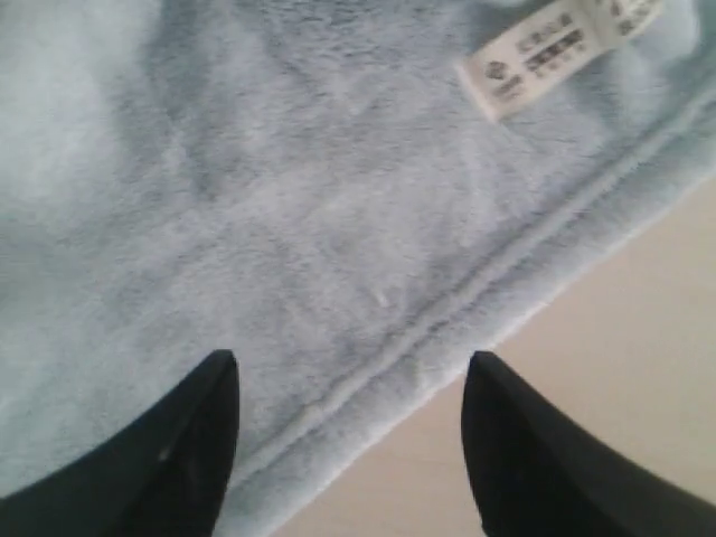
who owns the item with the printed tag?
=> Can't tell from the photo
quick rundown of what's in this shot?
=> A soft grey-blue cloth with a stitched hem and a pale printed label lies on a light beige surface, with two dark gripper fingers at the bottom.
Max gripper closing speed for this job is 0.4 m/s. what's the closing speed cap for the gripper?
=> The cap is 0.4 m/s.
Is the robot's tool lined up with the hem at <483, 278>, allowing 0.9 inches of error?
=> no
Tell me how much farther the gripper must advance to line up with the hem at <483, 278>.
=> 2.3 inches
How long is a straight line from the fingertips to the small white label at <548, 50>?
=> 4.5 inches
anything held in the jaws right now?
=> No, they look open and empty
